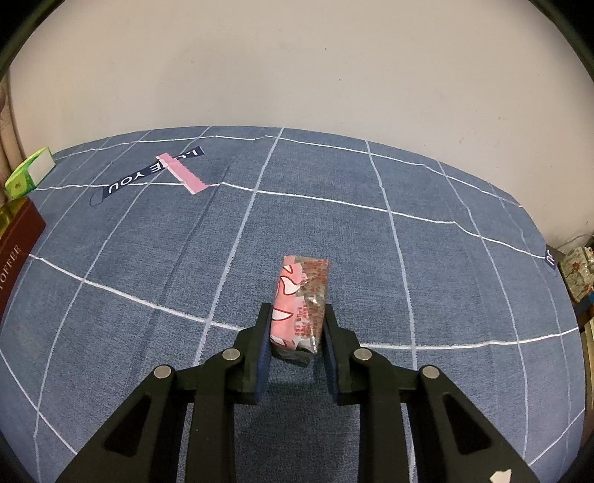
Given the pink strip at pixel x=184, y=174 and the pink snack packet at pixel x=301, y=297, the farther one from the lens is the pink strip.
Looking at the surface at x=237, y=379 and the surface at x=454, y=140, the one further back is the surface at x=454, y=140.
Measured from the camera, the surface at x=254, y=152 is 25.5 cm away.
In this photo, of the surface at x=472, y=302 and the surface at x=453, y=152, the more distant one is the surface at x=453, y=152.
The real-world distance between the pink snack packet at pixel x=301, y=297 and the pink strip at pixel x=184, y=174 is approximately 20.1 cm.
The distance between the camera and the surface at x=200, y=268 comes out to 14.7 cm.
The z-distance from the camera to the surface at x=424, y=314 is 13.6 cm.
